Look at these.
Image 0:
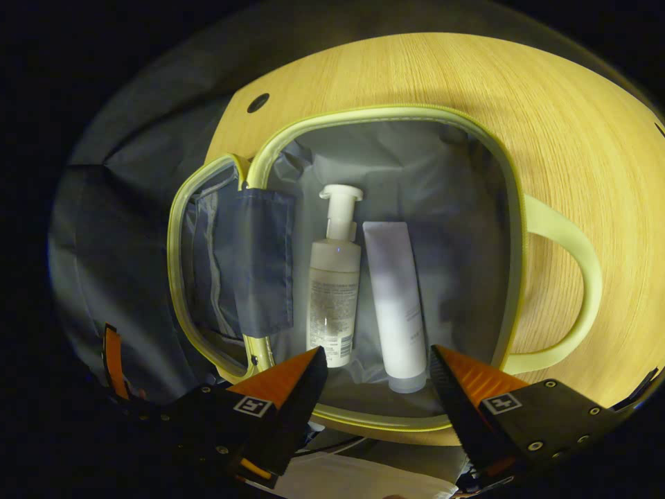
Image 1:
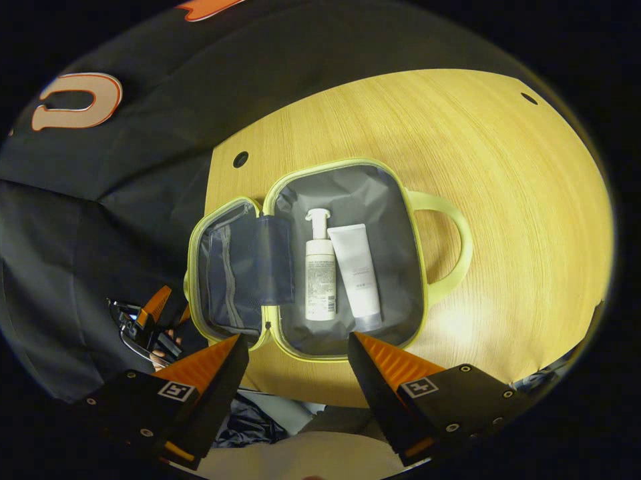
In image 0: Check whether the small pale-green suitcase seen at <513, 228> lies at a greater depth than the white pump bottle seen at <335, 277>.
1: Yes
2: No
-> 2
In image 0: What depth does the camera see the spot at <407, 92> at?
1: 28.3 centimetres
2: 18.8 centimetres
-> 2
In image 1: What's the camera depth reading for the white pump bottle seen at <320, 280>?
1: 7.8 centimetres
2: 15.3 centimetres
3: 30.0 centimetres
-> 3
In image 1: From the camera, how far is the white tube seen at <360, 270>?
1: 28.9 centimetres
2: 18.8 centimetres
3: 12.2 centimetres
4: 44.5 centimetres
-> 1
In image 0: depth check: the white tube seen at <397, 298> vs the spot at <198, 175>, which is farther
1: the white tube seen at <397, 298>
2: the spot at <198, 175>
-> 2
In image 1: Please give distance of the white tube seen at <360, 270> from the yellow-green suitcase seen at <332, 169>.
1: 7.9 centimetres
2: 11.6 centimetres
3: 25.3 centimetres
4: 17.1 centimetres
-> 4
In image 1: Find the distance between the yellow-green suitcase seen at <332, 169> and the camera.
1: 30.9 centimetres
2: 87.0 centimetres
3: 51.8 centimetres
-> 1
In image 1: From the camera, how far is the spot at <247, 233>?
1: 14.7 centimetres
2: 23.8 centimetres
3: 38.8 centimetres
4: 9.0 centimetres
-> 3
